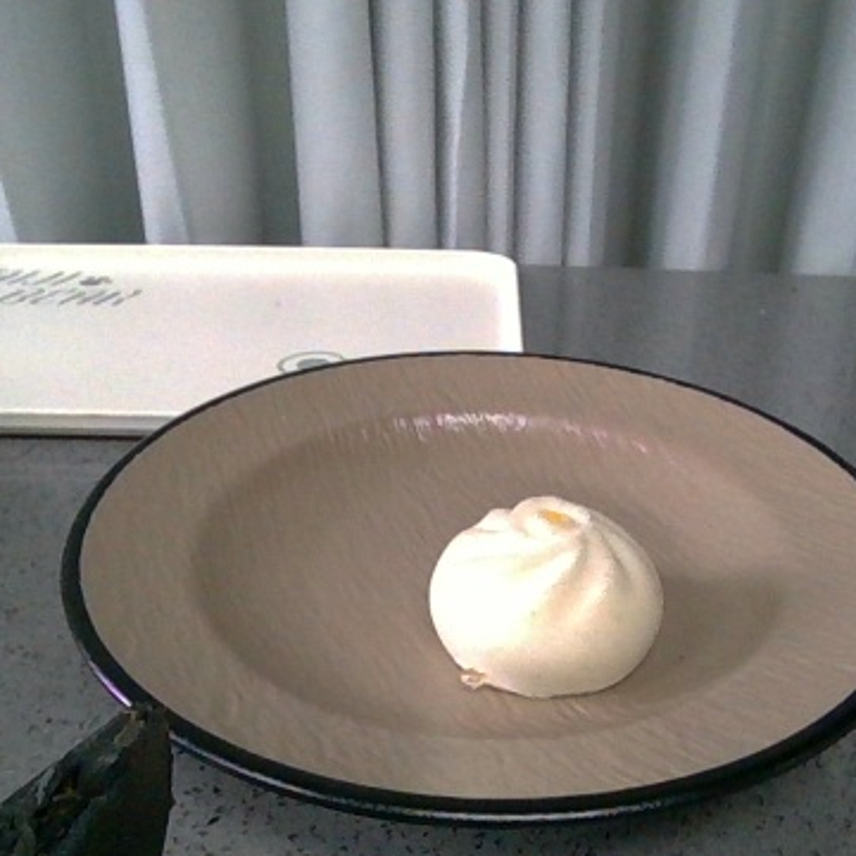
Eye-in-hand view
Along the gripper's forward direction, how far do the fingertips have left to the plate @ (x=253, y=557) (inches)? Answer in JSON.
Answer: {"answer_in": 6.4}
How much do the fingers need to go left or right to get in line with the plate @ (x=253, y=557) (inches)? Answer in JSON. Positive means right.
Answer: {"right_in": -2.7}
